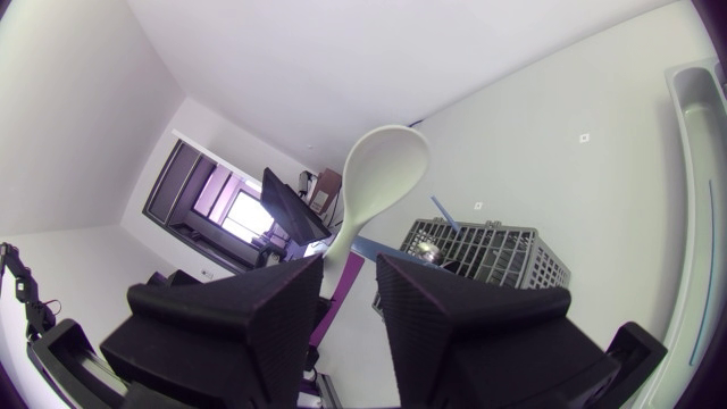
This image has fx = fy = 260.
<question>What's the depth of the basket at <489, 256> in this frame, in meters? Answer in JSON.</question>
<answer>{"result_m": 0.21}</answer>
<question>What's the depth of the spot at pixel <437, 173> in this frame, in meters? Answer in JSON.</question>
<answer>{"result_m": 0.64}</answer>
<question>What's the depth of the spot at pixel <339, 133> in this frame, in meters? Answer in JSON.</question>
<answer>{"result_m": 1.51}</answer>
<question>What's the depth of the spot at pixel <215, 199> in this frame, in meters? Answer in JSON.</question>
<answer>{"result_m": 3.25}</answer>
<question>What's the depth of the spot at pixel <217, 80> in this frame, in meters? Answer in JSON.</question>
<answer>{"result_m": 1.57}</answer>
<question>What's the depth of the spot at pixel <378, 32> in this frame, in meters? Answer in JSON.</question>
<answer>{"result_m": 0.64}</answer>
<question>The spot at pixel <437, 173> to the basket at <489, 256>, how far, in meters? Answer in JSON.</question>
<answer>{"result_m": 0.45}</answer>
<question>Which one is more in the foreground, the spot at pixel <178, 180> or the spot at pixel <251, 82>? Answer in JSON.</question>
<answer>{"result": "spot at pixel <251, 82>"}</answer>
